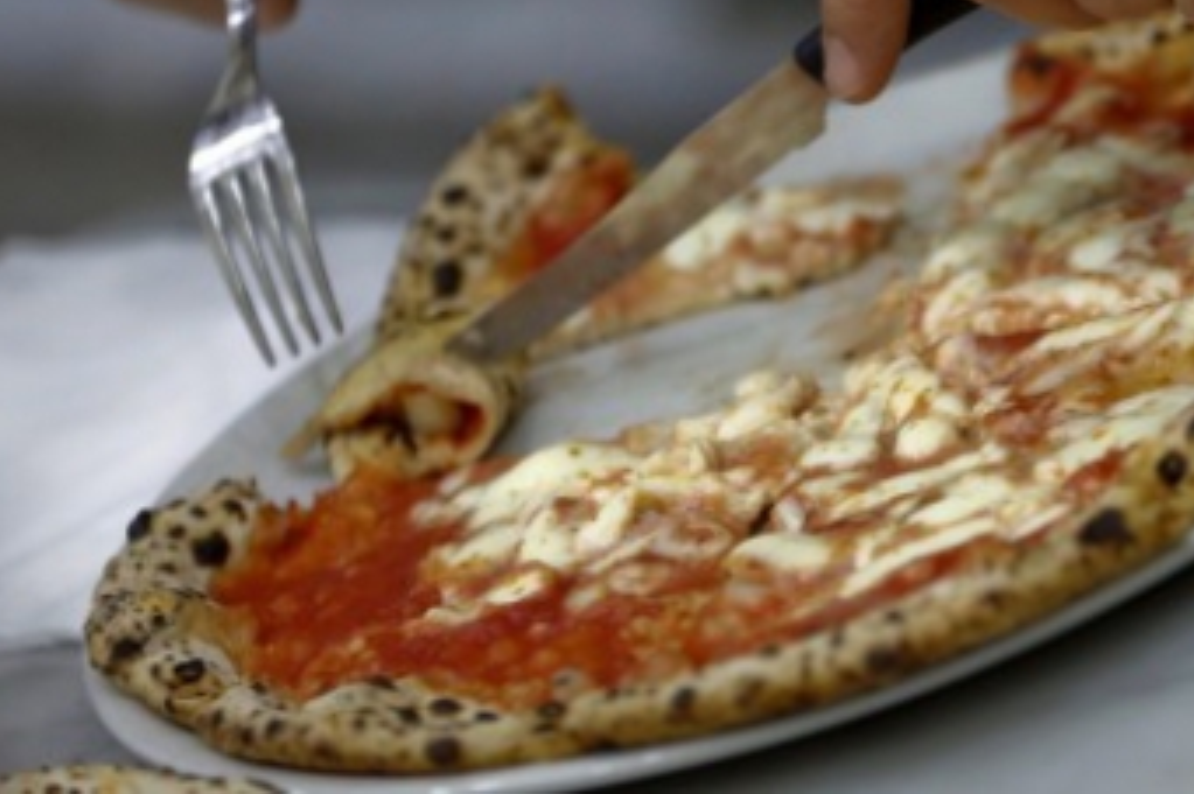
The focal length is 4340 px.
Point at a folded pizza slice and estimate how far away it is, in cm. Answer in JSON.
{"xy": [533, 229], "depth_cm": 97.0}
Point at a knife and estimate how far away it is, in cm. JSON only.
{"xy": [695, 180], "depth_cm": 88.2}
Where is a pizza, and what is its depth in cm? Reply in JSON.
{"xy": [887, 463], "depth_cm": 79.6}
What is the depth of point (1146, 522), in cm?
71.7
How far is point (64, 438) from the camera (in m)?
0.98
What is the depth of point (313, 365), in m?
0.94
